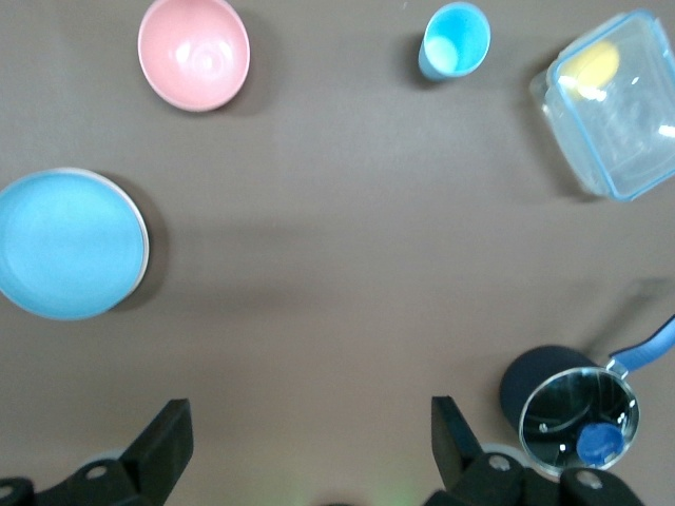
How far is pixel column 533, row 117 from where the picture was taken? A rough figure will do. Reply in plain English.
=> The depth is 22 inches.
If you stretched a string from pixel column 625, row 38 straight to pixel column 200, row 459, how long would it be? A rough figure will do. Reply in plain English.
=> The distance is about 33 inches.
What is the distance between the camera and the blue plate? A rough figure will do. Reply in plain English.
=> Roughly 22 inches.
